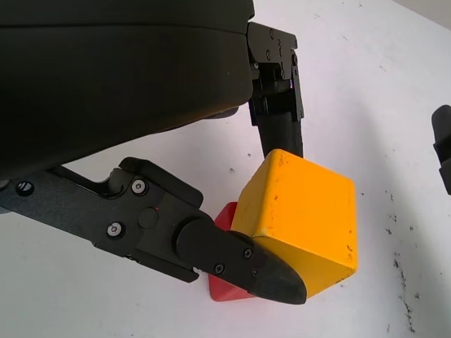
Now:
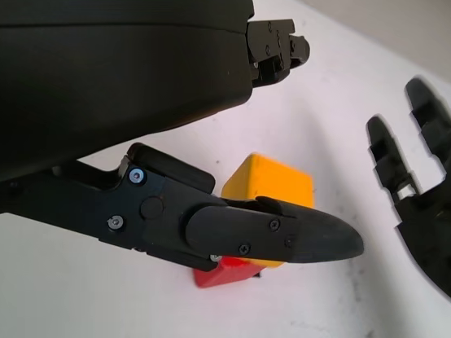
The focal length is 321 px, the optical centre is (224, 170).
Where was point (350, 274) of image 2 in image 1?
[403, 298]
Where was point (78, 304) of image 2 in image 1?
[75, 304]
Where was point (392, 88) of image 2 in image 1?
out of view
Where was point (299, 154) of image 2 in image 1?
[346, 150]
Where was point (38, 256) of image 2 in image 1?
[38, 247]
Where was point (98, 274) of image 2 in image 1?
[101, 273]
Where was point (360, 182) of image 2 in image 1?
[420, 187]
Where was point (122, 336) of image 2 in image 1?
out of view
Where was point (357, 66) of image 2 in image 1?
[423, 53]
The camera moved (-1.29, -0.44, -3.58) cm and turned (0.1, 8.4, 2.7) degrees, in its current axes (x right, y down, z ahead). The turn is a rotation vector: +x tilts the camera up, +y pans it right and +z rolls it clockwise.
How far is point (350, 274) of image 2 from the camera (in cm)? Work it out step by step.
Same point in image 1: (403, 298)
Lens distortion: small
With the camera's turn undone = (403, 298) rotated by (-0.1, -8.4, -2.7) degrees = (351, 283)
Shift in y = 283 - 274 = 9 px, too small to triangulate
Estimated depth ≈ 28.9 cm
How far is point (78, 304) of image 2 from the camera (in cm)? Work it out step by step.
Same point in image 1: (75, 304)
Lens distortion: small
With the camera's turn undone = (75, 304) rotated by (-0.1, -8.4, -2.7) degrees = (20, 325)
Shift in x = 20 - 78 = -58 px
Pixels from centre = 20 - 224 = -204 px
Depth = (focal length × move right - pixels from centre × move ahead) / shift = (321 × (-1.29) - (-204) × (-3.58)) / (-58) = (-414.09 - 730.32) / (-58) = -1144.41 / (-58) = 19.7 cm
